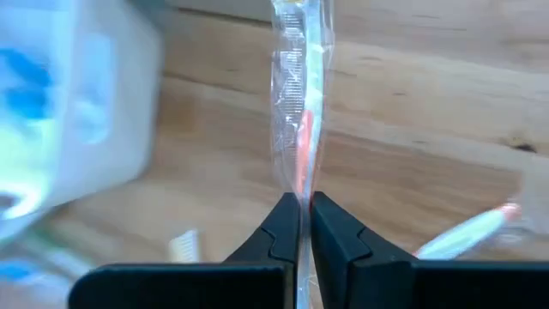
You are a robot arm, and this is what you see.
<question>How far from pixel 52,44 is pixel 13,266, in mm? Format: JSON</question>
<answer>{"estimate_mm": 182}</answer>
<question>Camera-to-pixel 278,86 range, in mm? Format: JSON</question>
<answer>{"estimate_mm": 188}</answer>
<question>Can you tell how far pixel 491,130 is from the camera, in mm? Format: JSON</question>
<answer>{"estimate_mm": 165}</answer>
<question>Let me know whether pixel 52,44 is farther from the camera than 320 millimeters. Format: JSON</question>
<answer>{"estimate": false}</answer>
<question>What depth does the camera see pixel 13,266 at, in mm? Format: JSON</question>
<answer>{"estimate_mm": 227}</answer>
